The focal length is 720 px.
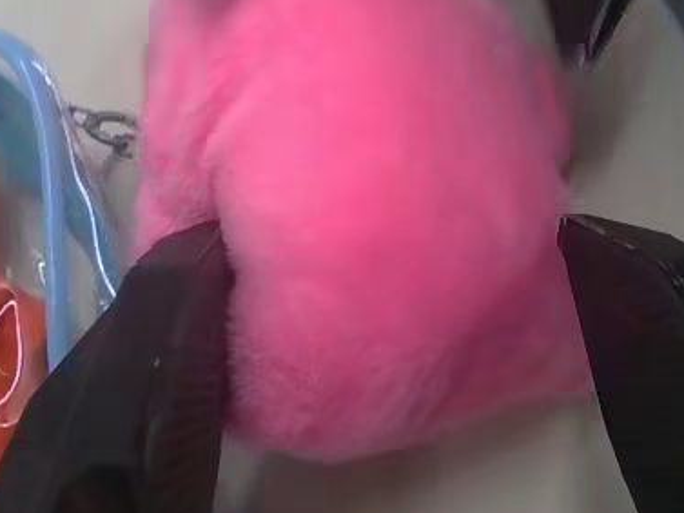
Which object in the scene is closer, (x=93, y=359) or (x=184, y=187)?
(x=93, y=359)

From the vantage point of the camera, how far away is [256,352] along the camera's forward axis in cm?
8.3

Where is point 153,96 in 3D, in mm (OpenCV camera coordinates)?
(-28, -24, 104)

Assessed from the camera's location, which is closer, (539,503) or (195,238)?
(195,238)

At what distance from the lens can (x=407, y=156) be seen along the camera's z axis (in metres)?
0.082

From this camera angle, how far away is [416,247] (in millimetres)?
80

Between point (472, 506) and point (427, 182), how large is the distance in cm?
5.8

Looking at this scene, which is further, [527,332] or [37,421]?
[527,332]

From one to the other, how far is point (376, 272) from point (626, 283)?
0.027m

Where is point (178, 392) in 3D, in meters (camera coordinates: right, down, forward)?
(-0.015, 0.013, 0.068)

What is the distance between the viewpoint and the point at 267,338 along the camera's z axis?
82 mm

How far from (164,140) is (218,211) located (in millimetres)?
16

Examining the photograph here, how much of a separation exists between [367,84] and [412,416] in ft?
0.132

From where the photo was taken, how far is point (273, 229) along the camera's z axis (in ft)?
0.266

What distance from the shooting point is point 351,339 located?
81 millimetres

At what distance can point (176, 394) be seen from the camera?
0.221 feet

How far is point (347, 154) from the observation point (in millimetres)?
81

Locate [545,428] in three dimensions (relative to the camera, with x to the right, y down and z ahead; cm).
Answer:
(3.2, 2.7, 11.7)

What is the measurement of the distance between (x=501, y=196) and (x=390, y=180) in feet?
0.053

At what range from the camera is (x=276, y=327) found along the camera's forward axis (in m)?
0.082
